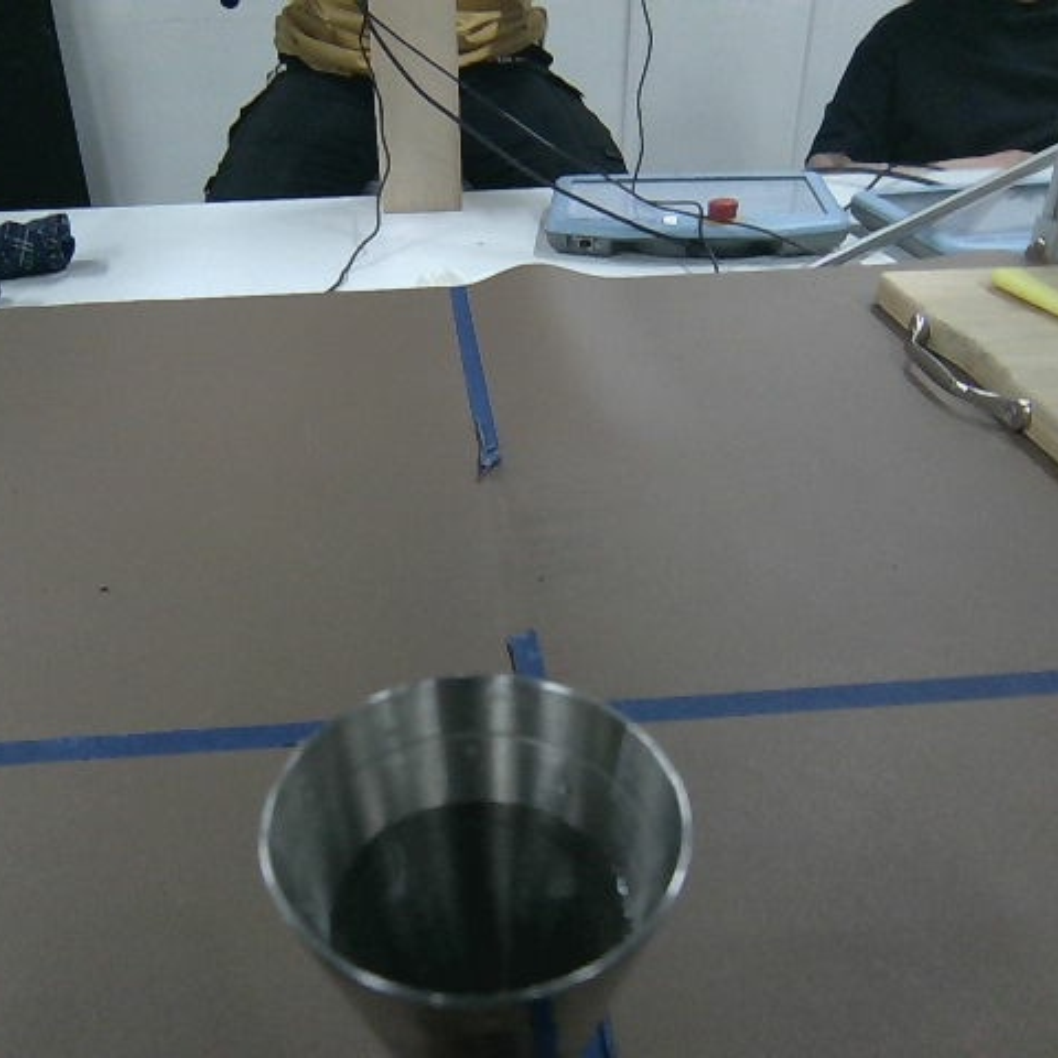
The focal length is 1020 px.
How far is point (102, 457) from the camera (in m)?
0.455
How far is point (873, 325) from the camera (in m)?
0.557
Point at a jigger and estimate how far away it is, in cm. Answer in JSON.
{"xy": [474, 847], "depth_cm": 14.5}
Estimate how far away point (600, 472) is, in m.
0.428
